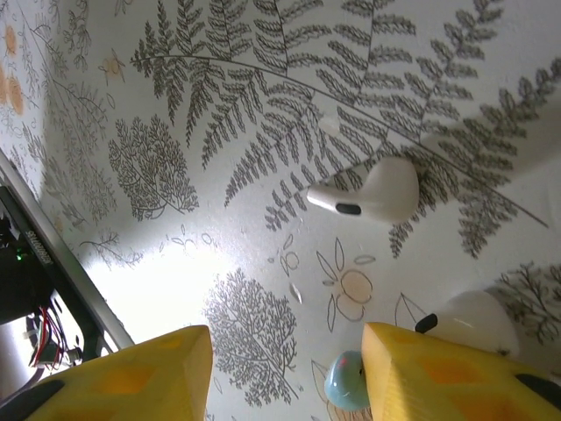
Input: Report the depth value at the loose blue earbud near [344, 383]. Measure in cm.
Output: 10.5 cm
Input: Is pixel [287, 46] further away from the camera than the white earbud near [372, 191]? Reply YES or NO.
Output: YES
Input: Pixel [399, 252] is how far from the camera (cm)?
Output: 9.3 cm
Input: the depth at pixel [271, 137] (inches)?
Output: 4.4 in
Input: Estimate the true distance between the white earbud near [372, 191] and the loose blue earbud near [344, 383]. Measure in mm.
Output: 62 mm
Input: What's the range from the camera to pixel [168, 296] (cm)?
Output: 17.6 cm
